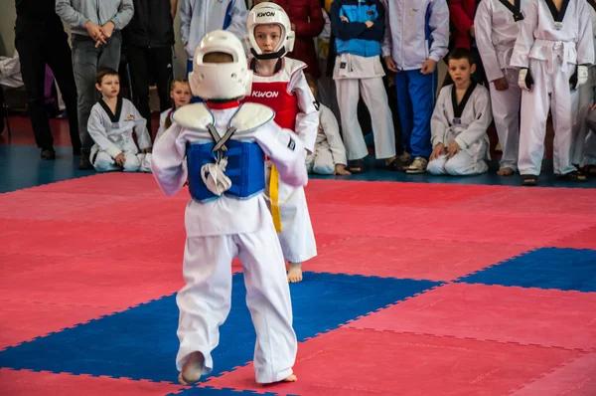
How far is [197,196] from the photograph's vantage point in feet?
24.9

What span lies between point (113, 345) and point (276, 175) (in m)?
1.72

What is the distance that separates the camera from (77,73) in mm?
19655

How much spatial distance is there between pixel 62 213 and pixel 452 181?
391 centimetres

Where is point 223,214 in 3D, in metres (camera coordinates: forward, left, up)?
(7.53, 0.31, -0.07)

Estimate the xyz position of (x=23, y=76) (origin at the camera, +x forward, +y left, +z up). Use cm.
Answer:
(2051, 312, 138)

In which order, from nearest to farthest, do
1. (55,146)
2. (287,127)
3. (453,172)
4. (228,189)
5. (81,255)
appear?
(228,189)
(287,127)
(81,255)
(453,172)
(55,146)

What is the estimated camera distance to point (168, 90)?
2017 cm

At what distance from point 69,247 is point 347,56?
19.6ft

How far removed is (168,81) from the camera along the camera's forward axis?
20.3 m

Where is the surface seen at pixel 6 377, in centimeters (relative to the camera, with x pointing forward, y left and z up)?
(800, 129, -80)

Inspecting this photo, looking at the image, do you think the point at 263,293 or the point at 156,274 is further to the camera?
the point at 156,274

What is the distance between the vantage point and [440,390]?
7.38 meters

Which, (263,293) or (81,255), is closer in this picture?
(263,293)

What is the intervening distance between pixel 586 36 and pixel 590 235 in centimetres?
390

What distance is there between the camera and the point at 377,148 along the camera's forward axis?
18658 mm

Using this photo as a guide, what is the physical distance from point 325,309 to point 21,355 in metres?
1.89

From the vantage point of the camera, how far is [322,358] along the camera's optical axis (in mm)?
8241

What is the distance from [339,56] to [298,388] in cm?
1119

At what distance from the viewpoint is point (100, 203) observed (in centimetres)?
1606

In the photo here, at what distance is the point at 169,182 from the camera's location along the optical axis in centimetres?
785

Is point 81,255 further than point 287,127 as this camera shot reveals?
Yes

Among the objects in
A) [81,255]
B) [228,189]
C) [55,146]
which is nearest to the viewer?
[228,189]
